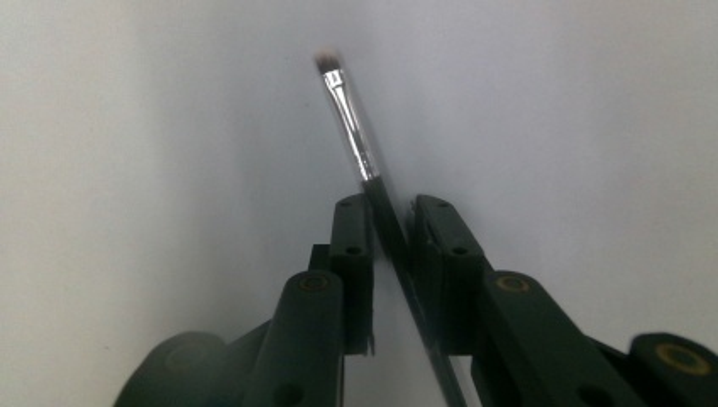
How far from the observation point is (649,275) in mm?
109

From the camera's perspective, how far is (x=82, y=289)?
0.12 metres

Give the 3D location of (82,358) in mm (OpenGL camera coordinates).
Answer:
(-93, -52, -123)

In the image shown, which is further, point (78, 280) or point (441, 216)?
point (78, 280)

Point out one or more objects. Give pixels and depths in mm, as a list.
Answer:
- small brush (354,128): 102 mm

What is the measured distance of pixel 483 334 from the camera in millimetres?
67

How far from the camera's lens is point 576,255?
0.11m

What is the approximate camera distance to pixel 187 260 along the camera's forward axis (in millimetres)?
113

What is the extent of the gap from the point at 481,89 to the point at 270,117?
0.06 metres

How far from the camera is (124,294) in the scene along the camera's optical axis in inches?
4.59

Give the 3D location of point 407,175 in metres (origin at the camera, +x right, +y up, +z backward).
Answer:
(0.014, 0.008, -0.105)

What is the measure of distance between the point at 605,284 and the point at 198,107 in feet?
0.42

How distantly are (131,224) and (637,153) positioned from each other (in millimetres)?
148

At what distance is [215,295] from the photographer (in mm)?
116

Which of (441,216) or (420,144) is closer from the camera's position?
(441,216)

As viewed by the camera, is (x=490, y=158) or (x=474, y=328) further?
(x=490, y=158)

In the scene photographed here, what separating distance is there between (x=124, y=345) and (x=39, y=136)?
7.0 centimetres

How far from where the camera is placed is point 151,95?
0.10m
